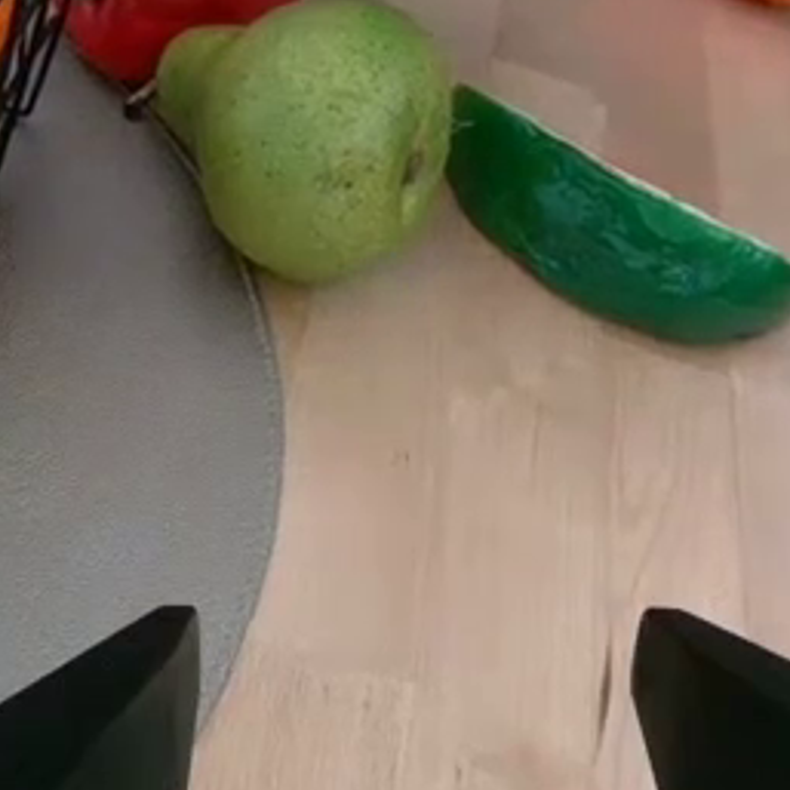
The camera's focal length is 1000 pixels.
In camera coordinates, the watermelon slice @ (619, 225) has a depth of 315 millimeters.
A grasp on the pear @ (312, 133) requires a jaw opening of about 74 millimeters.
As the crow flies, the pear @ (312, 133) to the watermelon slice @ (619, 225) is 113 millimeters.
